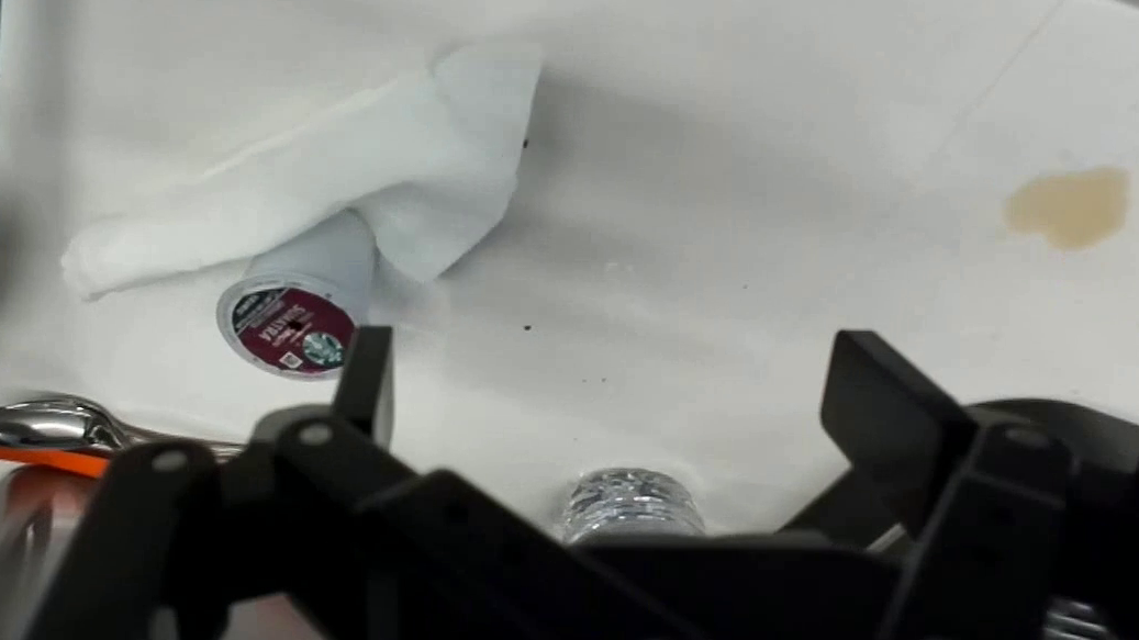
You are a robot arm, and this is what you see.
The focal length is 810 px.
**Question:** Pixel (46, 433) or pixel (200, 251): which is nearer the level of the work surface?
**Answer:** pixel (46, 433)

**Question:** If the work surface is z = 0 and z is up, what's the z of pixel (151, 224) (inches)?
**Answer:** 1.3 inches

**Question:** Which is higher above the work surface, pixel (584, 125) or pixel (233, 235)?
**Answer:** pixel (233, 235)

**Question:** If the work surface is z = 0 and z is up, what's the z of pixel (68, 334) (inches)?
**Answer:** 0.0 inches

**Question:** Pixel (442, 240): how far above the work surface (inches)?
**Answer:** 0.9 inches

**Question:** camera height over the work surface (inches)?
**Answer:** 9.2 inches

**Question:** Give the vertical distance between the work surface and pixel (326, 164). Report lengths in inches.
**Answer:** 1.2 inches

